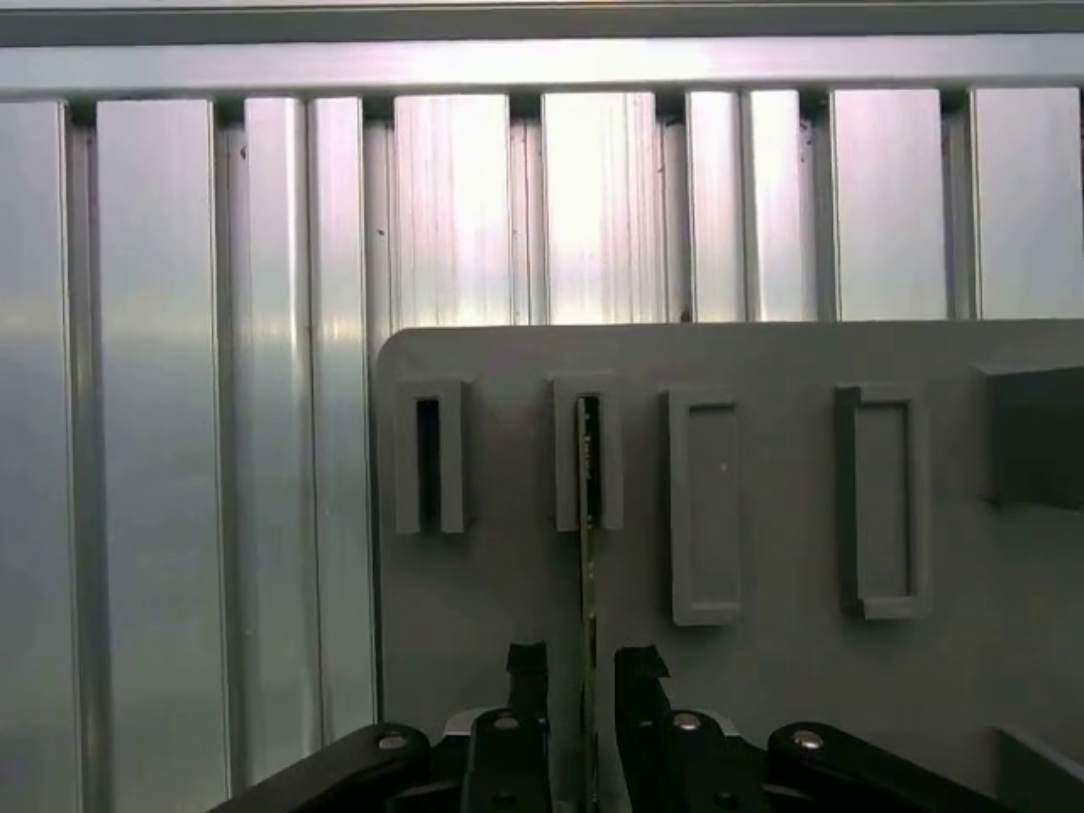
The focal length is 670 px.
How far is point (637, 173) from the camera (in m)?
0.182
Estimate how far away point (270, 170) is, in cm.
18.0
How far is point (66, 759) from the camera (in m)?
0.176
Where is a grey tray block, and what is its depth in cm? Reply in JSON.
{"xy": [1037, 405], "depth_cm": 15.8}
